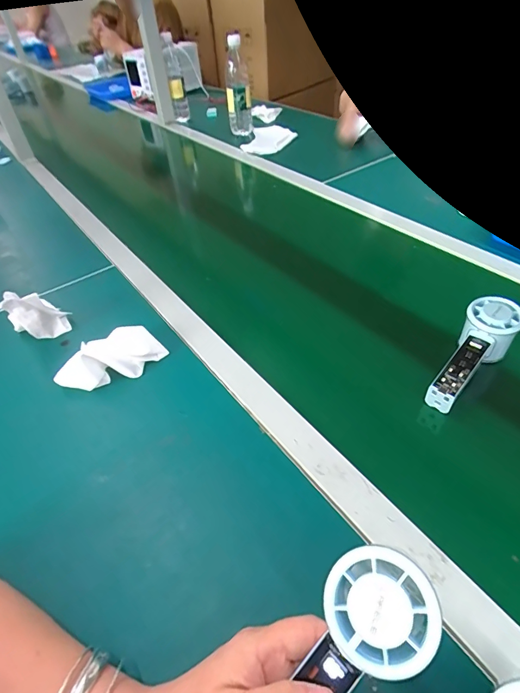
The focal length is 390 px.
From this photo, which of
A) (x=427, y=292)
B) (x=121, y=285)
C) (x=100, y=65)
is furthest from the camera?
(x=100, y=65)

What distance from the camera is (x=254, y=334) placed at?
1.848 m

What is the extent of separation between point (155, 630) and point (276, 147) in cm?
109.5

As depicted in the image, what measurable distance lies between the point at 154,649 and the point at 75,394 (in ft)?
0.925

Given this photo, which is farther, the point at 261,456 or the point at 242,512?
the point at 261,456

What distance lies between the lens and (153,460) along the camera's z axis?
1.298 feet

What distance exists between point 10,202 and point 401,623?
1063mm

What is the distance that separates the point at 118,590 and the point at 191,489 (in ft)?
0.317

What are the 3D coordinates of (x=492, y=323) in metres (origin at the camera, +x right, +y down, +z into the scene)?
(0.257, -0.025, 0.433)

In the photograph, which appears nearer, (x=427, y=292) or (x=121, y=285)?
(x=121, y=285)

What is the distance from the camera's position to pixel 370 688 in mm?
263

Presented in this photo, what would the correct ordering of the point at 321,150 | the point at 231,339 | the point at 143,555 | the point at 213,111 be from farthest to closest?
the point at 231,339 → the point at 213,111 → the point at 321,150 → the point at 143,555

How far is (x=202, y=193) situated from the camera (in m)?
1.538

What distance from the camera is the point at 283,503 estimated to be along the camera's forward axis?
0.358 meters

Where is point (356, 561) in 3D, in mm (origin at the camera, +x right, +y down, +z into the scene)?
(53, 118, 215)

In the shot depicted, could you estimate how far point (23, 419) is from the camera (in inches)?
17.48

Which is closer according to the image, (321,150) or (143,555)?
(143,555)

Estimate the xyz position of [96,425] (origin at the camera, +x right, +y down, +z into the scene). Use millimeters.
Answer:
(-182, 87, 435)

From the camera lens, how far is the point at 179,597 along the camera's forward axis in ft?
1.011

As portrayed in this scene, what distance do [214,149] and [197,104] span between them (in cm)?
15.3

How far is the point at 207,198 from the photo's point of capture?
157.2 centimetres

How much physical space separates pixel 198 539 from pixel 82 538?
4.08 inches

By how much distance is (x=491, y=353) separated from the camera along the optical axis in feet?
1.488
